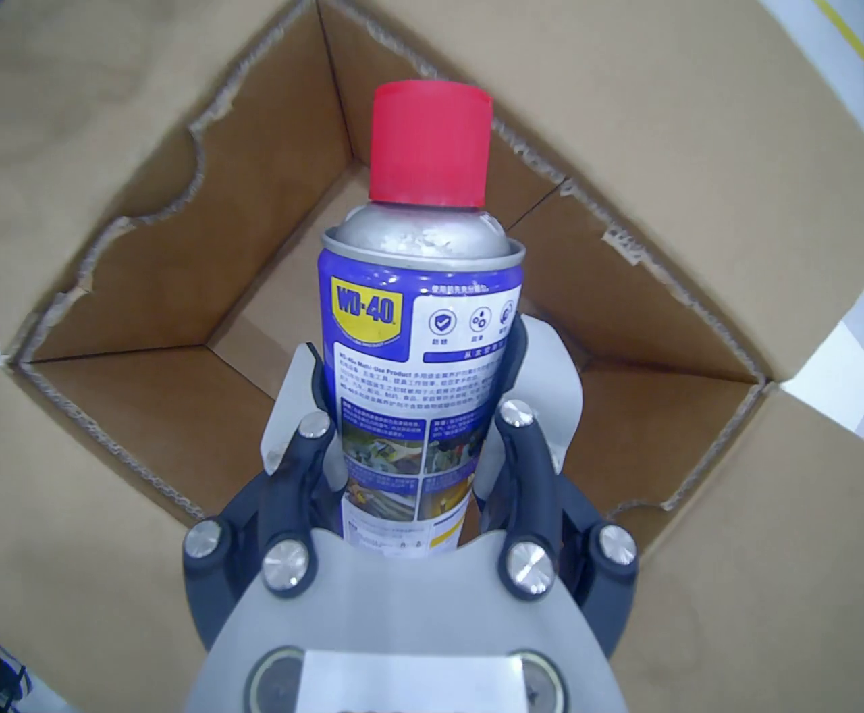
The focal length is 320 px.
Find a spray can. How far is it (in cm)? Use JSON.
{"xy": [418, 304], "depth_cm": 7.7}
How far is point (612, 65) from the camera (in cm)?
12.8
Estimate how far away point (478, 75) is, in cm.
13.3
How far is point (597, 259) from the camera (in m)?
0.178
